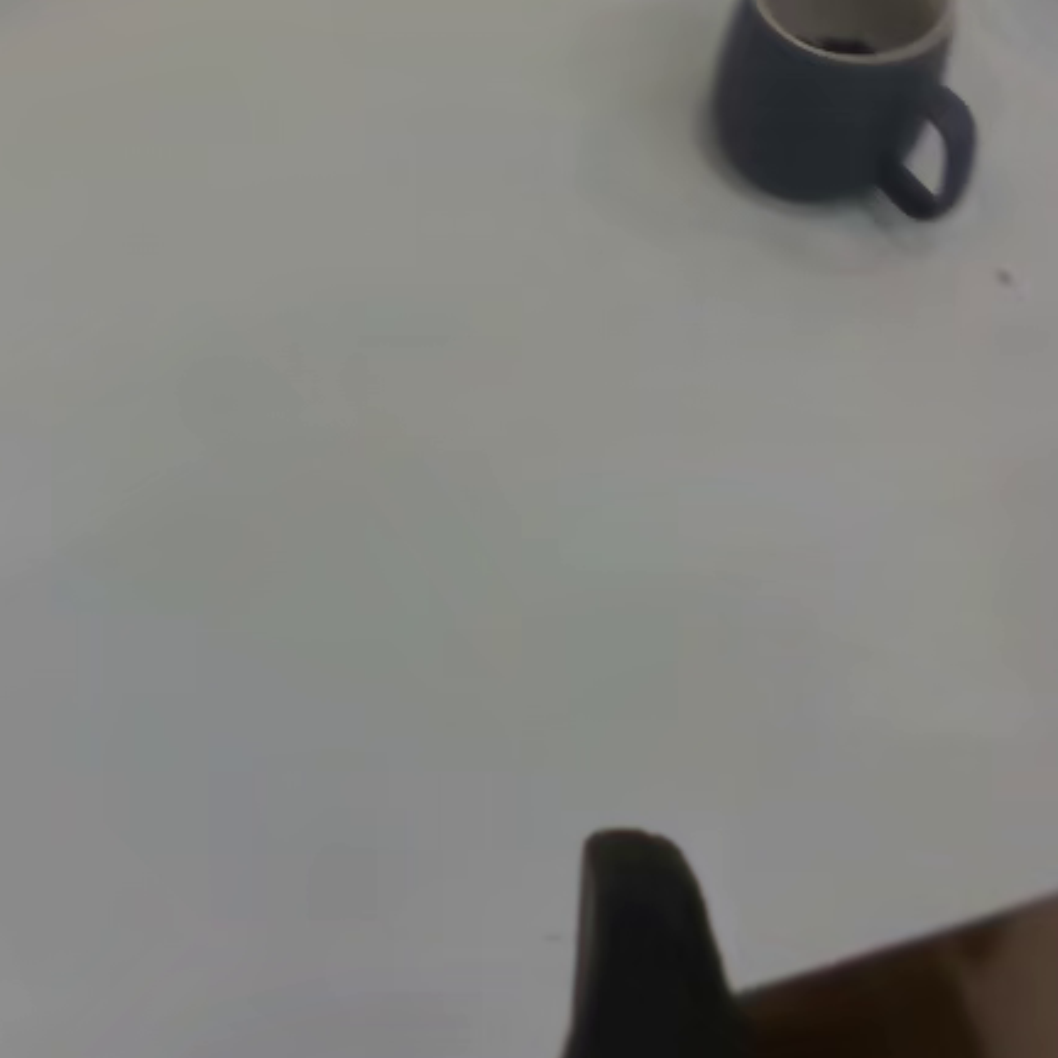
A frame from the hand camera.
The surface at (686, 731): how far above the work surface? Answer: 0.0 centimeters
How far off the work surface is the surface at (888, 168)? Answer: 1.7 centimeters
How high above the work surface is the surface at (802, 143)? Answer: 2.6 centimeters
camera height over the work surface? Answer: 54.2 centimeters
